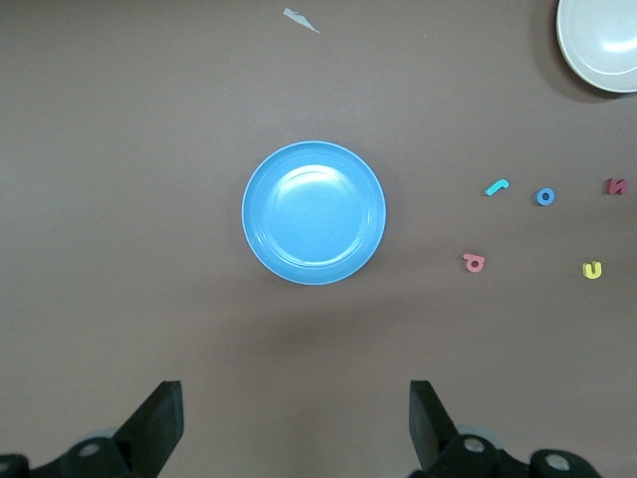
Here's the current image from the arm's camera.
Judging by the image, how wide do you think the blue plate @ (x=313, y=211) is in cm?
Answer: 19.7
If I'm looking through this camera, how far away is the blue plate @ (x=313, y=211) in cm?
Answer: 54.7
